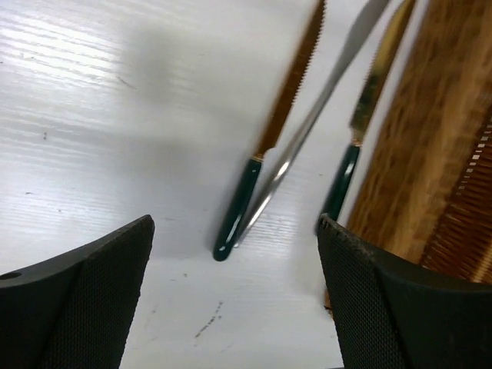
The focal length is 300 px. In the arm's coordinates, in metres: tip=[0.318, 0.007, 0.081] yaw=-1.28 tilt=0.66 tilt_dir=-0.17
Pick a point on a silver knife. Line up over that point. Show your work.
Silver knife: at (363, 19)
Going straight down, the gripper lands at: (205, 183)
Gap right in the picture ≈ 0.112 m
Gap up in the picture ≈ 0.110 m
Picture right, in the arm's axes = (cos(yaw), sin(yaw)) = (cos(-1.28), sin(-1.28)) = (0.287, -0.958)
Picture up, in the arm's axes = (-sin(yaw), cos(yaw)) = (0.958, 0.287)
Move = gap right * picture right + gap up * picture up = 0.112 * (0.287, -0.958) + 0.110 * (0.958, 0.287) = (0.138, -0.076) m
Goal = tip + move = (0.318, 0.007) + (0.138, -0.076) = (0.456, -0.069) m
Distance to move = sqrt(0.138^2 + (-0.076)^2) = 0.158 m
Lined up already (within 0.02 m)? 0.158 >= 0.02, so no
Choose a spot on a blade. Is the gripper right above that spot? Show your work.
Blade: at (294, 77)
Going straight down, the gripper lands at: (205, 183)
Gap right in the picture ≈ 0.062 m
Gap up in the picture ≈ 0.071 m
Picture right, in the arm's axes = (cos(yaw), sin(yaw)) = (cos(-1.28), sin(-1.28)) = (0.287, -0.958)
Picture up, in the arm's axes = (-sin(yaw), cos(yaw)) = (0.958, 0.287)
Move = gap right * picture right + gap up * picture up = 0.062 * (0.287, -0.958) + 0.071 * (0.958, 0.287) = (0.086, -0.039) m
Goal = tip + move = (0.318, 0.007) + (0.086, -0.039) = (0.404, -0.032) m
Distance to move = sqrt(0.086^2 + (-0.039)^2) = 0.094 m
Lined up (within 0.02 m)? 0.094 >= 0.02, so no
